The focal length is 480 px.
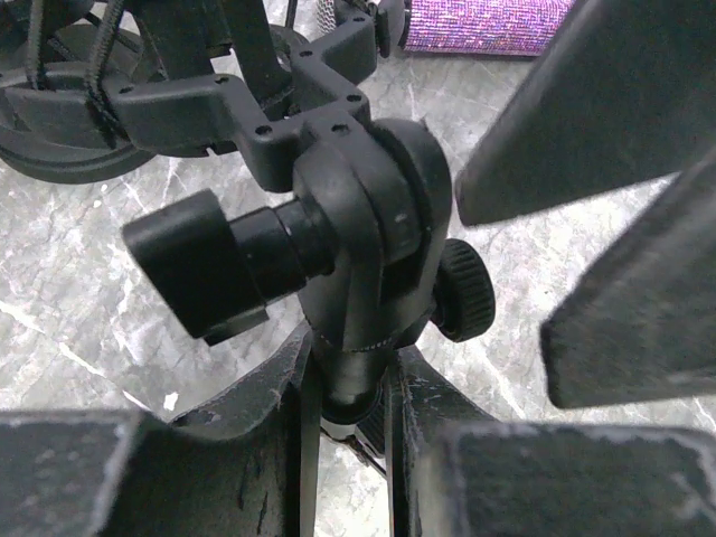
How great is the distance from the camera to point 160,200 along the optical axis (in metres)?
0.28

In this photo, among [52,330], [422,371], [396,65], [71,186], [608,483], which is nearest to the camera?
[608,483]

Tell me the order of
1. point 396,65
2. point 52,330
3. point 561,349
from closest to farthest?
point 561,349 → point 52,330 → point 396,65

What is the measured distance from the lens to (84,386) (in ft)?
0.77

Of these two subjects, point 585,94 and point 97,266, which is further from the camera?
point 97,266

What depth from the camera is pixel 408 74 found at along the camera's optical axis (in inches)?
13.13

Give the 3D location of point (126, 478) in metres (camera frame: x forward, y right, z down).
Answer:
(0.033, -0.015, 0.014)

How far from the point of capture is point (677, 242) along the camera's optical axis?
4.9 centimetres

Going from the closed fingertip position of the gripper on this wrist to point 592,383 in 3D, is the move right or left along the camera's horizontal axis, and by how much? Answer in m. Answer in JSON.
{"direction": "right", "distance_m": 0.028}

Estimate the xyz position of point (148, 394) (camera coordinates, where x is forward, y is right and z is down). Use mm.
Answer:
(234, -100, 60)

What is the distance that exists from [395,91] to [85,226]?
0.682 feet

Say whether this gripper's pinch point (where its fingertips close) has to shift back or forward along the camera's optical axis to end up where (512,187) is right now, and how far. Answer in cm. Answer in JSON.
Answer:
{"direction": "back", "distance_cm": 3.9}

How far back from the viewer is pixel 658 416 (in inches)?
9.69

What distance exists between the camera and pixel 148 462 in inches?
1.33

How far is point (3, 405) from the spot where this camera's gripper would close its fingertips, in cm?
18.7

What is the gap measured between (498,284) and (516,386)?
5.8cm

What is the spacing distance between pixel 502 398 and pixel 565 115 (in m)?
0.18

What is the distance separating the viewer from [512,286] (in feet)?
0.89

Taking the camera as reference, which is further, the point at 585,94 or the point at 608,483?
the point at 585,94

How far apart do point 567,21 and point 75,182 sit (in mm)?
271

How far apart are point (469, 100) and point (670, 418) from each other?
23.0 cm

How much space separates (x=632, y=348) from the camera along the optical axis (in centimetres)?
5.3

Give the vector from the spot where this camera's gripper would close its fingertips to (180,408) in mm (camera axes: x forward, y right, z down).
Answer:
(83, -84, 48)

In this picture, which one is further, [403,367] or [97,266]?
[97,266]

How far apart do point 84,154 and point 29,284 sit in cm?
7.6

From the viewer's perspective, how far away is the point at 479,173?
109 mm

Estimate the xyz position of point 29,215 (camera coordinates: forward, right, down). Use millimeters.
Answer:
(269, -179, -29)
